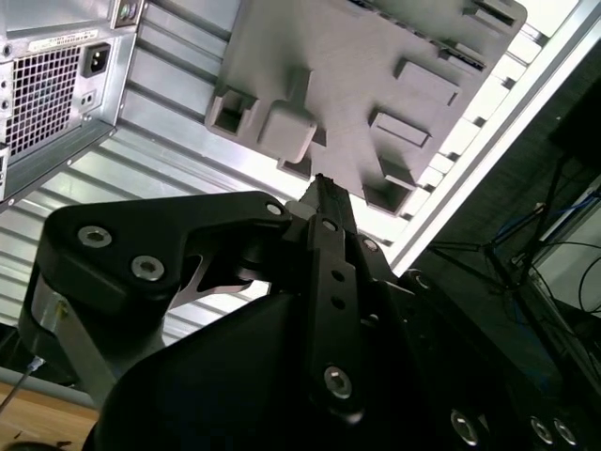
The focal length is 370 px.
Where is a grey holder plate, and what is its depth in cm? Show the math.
Location: (349, 91)
Edges: (236, 19), (463, 112)
Size in pixels = √((463 - 236)² + (112 - 19)²) = 245 px
Actual size ≈ 21.7 cm
Depth = focal length × actual size / size in pixels = 370 × 21.7 / 245 = 32.8 cm
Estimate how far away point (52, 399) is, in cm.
86.4
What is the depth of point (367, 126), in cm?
35.1
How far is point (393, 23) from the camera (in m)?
0.30
